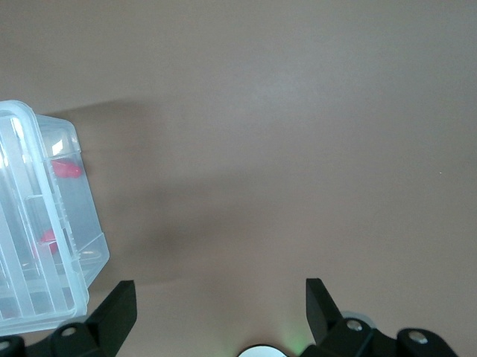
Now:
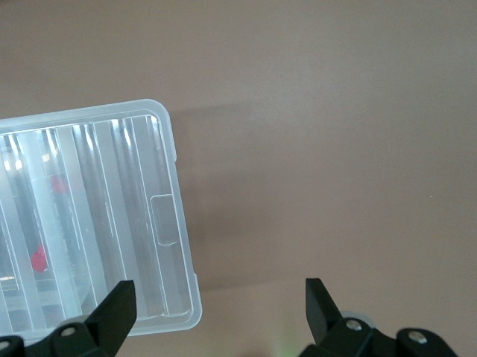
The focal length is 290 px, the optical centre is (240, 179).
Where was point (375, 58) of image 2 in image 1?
[380, 29]
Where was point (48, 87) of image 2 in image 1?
[46, 71]
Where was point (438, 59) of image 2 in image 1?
[447, 27]
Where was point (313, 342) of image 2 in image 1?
on the gripper
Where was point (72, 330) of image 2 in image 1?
on the gripper
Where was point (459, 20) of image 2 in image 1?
out of view
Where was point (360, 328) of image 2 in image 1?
on the gripper
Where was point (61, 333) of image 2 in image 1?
on the gripper
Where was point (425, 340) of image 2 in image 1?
on the gripper
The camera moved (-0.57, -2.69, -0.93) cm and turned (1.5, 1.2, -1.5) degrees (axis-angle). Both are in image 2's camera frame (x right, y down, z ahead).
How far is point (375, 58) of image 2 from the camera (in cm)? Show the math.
Same point in image 1: (380, 29)
Lens distortion: small
Corrected for the turn = (380, 29) rotated by (-1.5, -1.2, 1.5) degrees = (375, 43)
Shift in y = 43 − 58 = -15 px
Pixels from centre = 43 − 179 = -136 px
Depth = (focal length × move down − pixels from centre × move ahead) ÷ shift = (290 × (-2.69) − (-136) × (-0.93)) ÷ (-15) = (-780.1 − 126.48) ÷ (-15) = -906.58 ÷ (-15) = 60.4 cm
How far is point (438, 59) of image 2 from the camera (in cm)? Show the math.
Same point in image 1: (447, 27)
Lens distortion: small
Corrected for the turn = (447, 27) rotated by (-1.5, -1.2, 1.5) degrees = (439, 44)
Shift in y = 44 − 59 = -15 px
Pixels from centre = 44 − 179 = -135 px
Depth = (focal length × move down − pixels from centre × move ahead) ÷ shift = (290 × (-2.69) − (-135) × (-0.93)) ÷ (-15) = (-780.1 − 125.55) ÷ (-15) = -905.65 ÷ (-15) = 60.4 cm
